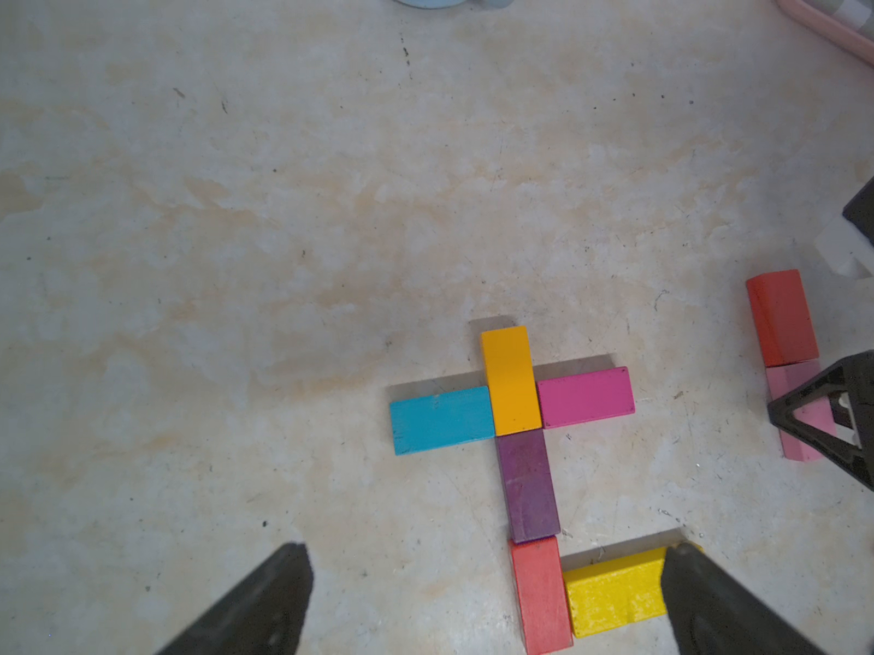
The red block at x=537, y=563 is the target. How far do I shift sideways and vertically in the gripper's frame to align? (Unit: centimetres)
right: 3.7 cm / down: 11.4 cm
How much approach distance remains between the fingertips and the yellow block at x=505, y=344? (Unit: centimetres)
13.8 cm
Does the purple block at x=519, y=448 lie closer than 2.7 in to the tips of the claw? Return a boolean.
false
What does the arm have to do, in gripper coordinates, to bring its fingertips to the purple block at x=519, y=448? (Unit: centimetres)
right: 2.8 cm / down: 6.4 cm / forward: 10.7 cm
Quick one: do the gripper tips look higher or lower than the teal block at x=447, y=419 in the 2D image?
lower
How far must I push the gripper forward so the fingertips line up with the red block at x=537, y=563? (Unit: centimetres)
7.3 cm
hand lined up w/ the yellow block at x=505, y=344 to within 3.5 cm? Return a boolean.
true
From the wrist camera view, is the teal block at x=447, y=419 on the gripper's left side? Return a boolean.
true
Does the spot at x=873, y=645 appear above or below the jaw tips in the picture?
below
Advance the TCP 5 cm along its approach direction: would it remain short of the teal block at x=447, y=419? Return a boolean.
true
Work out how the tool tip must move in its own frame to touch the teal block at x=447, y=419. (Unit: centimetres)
left: 1.5 cm / down: 4.7 cm / forward: 11.1 cm
